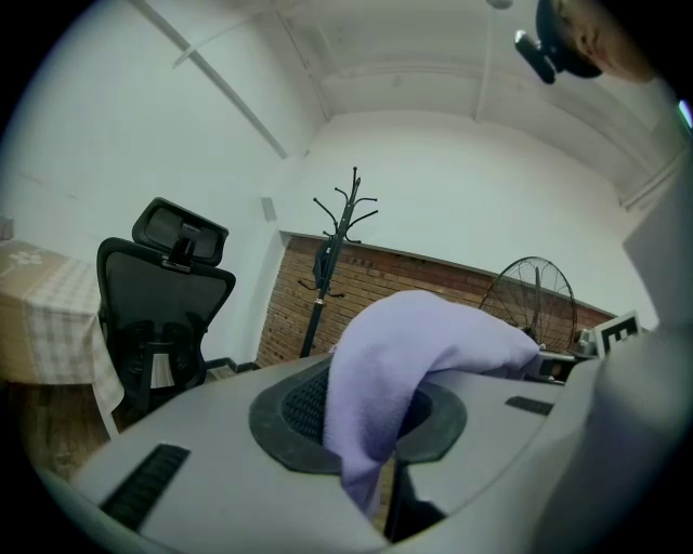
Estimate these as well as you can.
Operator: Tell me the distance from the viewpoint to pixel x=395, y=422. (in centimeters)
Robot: 7.2 cm
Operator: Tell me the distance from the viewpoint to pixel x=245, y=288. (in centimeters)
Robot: 131.8 cm
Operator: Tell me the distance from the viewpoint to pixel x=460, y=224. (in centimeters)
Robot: 94.2 cm
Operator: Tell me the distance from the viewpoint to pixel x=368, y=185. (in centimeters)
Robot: 119.8 cm
